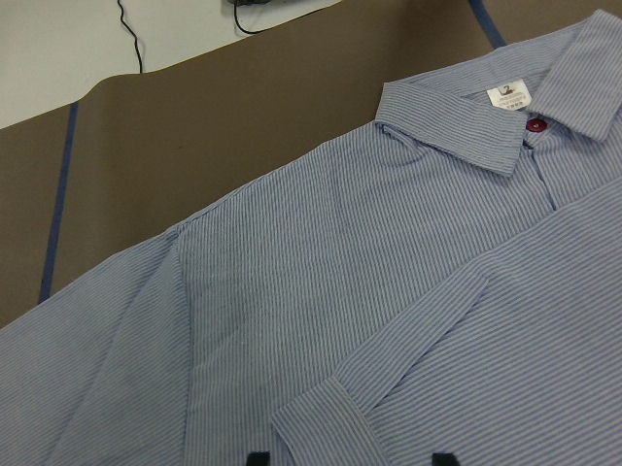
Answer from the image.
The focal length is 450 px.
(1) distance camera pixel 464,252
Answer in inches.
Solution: 10.8 in
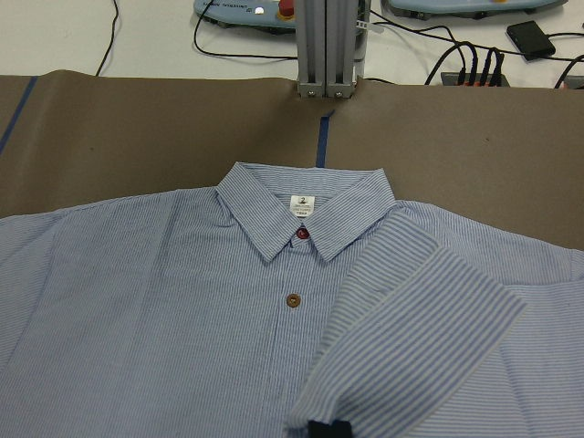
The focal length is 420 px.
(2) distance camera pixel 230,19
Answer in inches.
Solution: 28.0 in
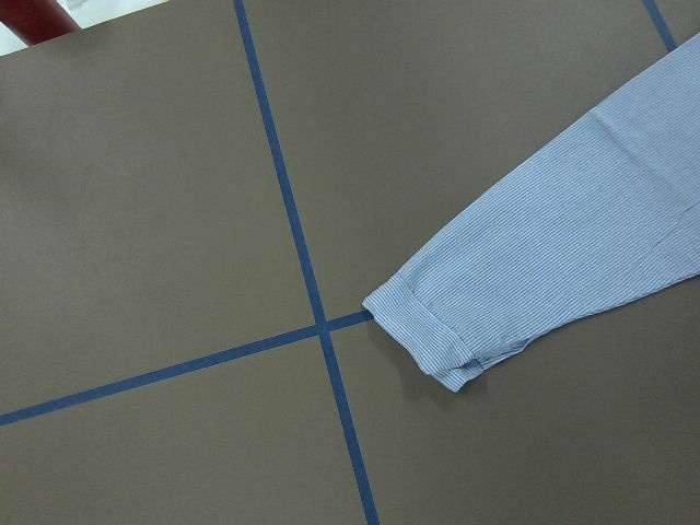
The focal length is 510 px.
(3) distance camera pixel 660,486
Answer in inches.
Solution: 16.1 in
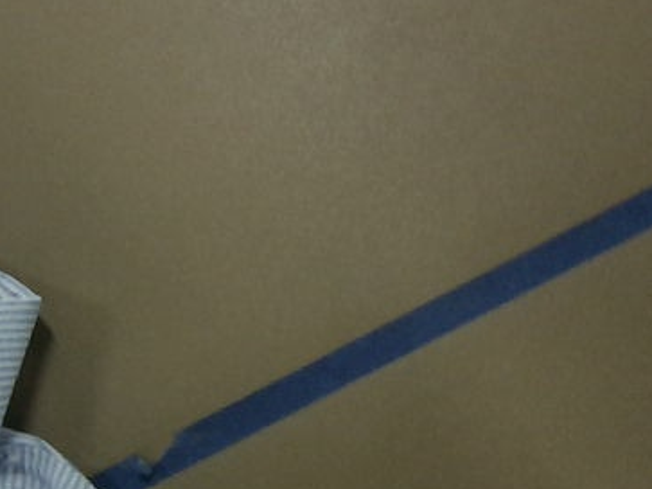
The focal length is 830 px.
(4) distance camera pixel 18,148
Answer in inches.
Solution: 9.5 in
